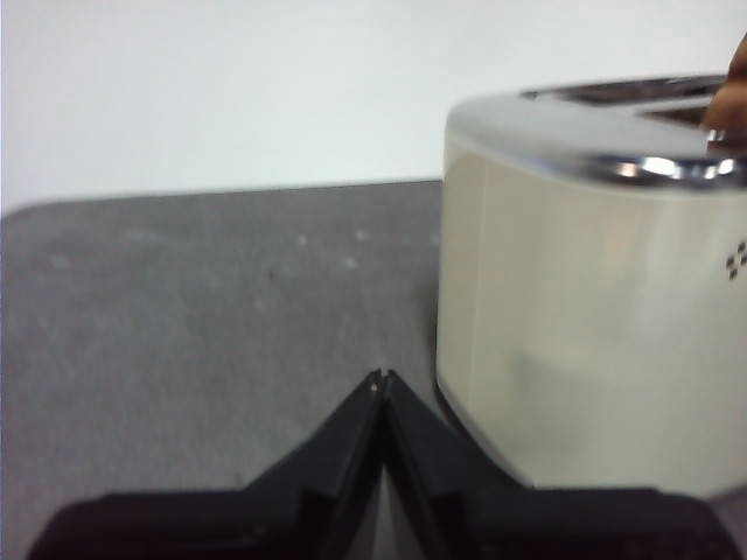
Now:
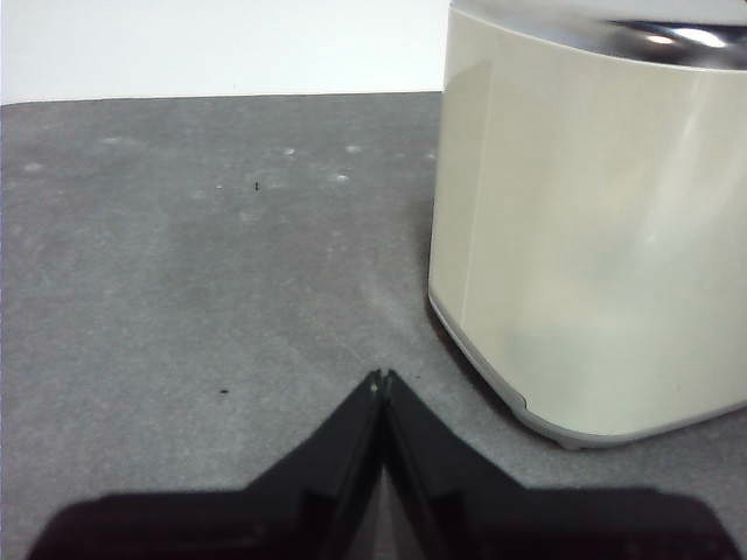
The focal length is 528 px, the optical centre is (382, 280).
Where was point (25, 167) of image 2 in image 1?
[52, 261]
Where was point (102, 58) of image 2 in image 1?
[128, 159]
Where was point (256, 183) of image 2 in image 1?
[270, 272]
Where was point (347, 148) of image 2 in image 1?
[356, 236]
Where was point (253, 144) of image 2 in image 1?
[268, 234]
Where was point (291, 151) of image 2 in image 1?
[303, 240]
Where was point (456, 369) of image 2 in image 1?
hidden
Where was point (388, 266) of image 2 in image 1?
[397, 350]
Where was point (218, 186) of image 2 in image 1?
[235, 275]
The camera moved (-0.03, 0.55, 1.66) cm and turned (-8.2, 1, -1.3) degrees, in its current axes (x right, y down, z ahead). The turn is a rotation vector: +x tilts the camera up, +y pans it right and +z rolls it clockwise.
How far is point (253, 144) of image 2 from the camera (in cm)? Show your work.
In image 1: (268, 234)
Lens distortion: small
Corrected for the turn = (268, 234) rotated by (8.2, -1, 1.3) degrees = (257, 153)
Shift in y = 153 - 144 = 9 px, too small to triangulate
Estimated depth ≈ 53.7 cm
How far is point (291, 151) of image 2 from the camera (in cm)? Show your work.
In image 1: (303, 240)
Lens distortion: small
Corrected for the turn = (303, 240) rotated by (8.2, -1, 1.3) degrees = (294, 160)
Shift in y = 160 - 151 = 9 px, too small to triangulate
Estimated depth ≈ 52.3 cm
